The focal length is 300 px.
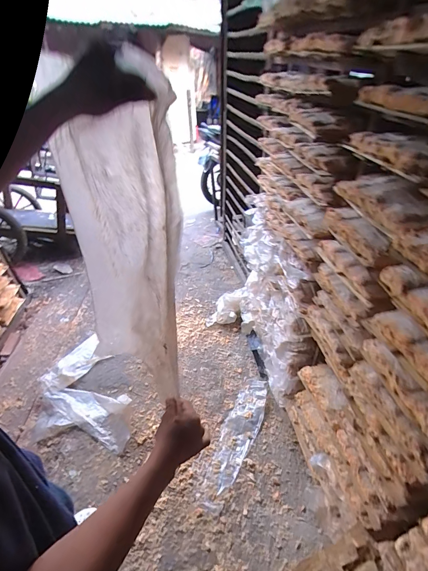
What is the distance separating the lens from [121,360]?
67.21 inches

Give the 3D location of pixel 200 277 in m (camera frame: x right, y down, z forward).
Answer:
(-0.112, -0.067, 2.427)

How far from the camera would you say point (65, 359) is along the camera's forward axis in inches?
66.88

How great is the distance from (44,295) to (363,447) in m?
2.181

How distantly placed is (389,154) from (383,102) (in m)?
0.084

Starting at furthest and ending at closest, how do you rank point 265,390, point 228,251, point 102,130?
point 228,251 > point 265,390 > point 102,130

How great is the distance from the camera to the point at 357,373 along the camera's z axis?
644mm

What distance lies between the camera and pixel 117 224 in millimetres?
558

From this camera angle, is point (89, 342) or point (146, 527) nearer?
point (146, 527)

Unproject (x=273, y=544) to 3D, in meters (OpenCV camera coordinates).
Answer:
(0.211, 0.917, 1.067)

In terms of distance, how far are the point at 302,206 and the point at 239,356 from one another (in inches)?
40.45

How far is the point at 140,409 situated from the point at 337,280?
1.167 metres

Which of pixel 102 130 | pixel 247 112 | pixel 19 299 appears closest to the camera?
pixel 102 130

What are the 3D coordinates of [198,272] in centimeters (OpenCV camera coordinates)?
(-13.0, -10.6, 251.4)

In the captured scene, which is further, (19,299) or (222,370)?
(19,299)

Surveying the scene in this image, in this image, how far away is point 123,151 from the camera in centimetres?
43.4

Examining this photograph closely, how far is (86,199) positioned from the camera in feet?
1.937

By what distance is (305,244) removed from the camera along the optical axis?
36.36 inches

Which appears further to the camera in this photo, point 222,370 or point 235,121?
point 235,121

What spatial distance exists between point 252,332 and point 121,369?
29.96 inches

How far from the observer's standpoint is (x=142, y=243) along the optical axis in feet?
1.752

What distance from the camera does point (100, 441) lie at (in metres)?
1.357

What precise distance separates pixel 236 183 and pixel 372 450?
1.913m
